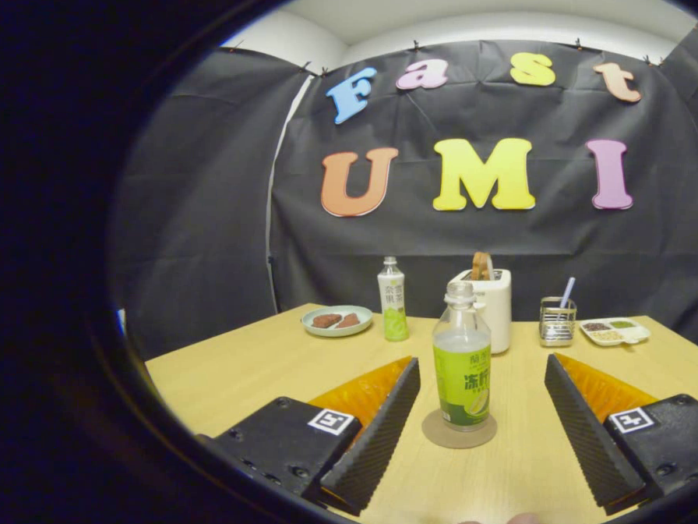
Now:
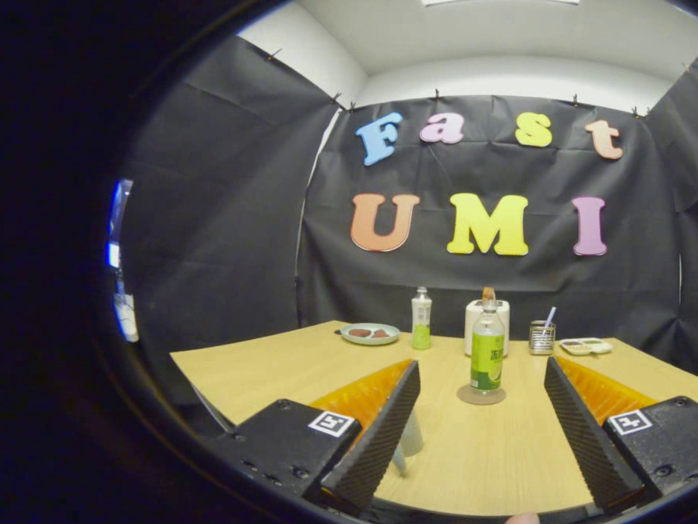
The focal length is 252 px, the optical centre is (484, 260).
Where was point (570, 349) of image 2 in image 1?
[594, 337]
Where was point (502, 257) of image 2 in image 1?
[502, 212]
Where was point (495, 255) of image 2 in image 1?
[493, 210]
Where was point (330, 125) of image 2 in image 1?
[300, 93]
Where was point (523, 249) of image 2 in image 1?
[528, 201]
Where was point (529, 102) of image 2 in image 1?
[524, 45]
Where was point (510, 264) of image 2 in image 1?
[514, 221]
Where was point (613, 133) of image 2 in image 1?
[627, 76]
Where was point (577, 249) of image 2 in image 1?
[597, 201]
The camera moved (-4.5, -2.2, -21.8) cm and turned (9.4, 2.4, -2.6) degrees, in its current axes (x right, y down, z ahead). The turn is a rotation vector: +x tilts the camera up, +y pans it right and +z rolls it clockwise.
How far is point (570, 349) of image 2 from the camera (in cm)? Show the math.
Same point in image 1: (594, 337)
Lens distortion: too large to triangulate
Depth ≈ 68.5 cm
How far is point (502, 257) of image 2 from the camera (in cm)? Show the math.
Same point in image 1: (502, 212)
Lens distortion: too large to triangulate
Depth ≈ 101.9 cm
